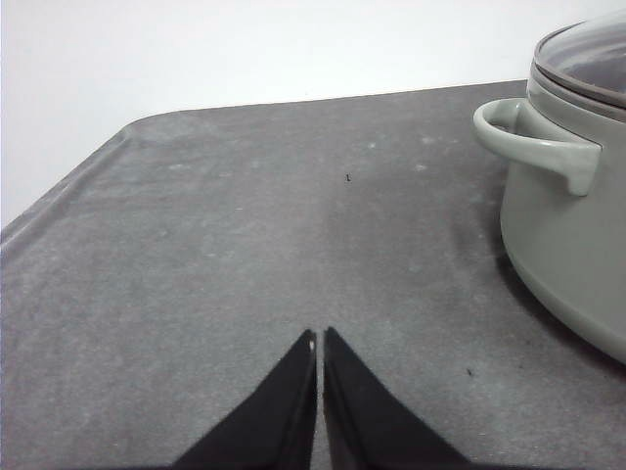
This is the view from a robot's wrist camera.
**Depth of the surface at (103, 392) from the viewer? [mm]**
Maybe 267 mm.

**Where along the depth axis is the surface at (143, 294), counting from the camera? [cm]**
Maybe 34.1 cm.

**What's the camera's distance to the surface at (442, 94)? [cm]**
Maybe 68.4 cm.

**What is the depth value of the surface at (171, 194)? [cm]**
Close to 48.3 cm.

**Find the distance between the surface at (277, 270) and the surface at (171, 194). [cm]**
About 19.9 cm, straight-line.

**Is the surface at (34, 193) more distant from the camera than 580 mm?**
yep

